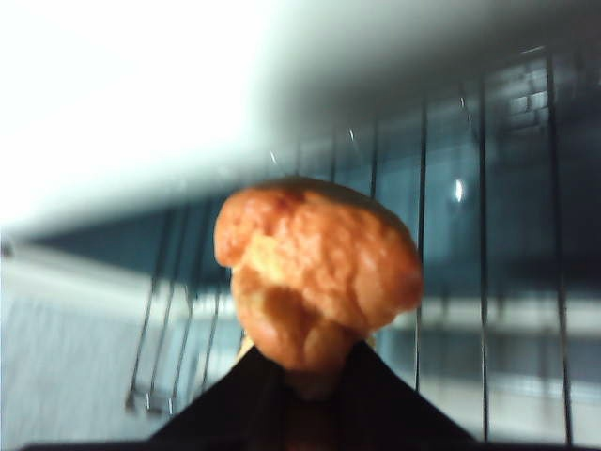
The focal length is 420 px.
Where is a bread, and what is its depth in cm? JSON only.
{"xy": [326, 268], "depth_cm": 8.6}
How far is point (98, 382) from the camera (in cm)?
41.4
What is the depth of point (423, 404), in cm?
7.6
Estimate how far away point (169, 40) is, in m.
0.140
